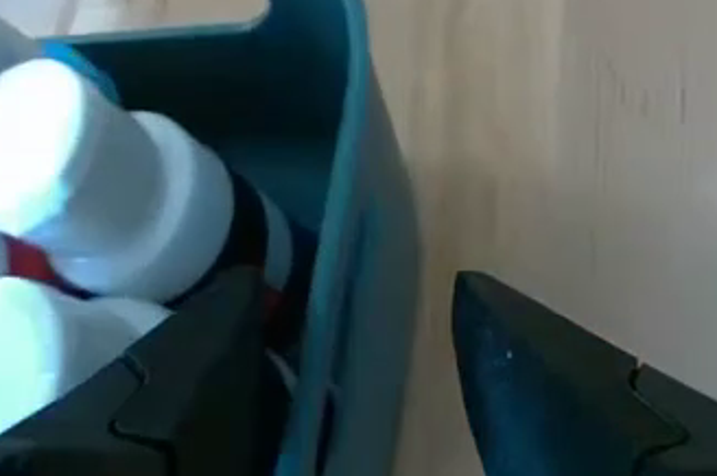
The arm's lateral step to align the jaws with the small white-capped bottles located at [49, 164] is 4.6 centimetres to the left.
From the wrist cam's viewpoint, getting the tool on the small white-capped bottles located at [49, 164] means going up.
